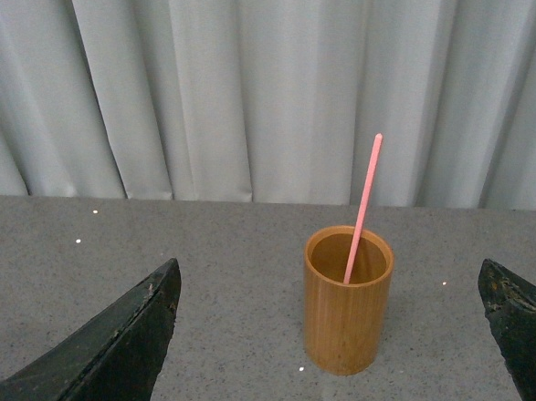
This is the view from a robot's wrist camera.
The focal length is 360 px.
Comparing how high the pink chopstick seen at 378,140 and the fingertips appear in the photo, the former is higher.
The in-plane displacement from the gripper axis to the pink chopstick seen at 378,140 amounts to 0.07 m to the right and 0.07 m down.
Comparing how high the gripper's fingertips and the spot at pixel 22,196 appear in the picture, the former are lower.
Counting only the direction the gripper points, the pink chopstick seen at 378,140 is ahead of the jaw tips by 0.25 m.
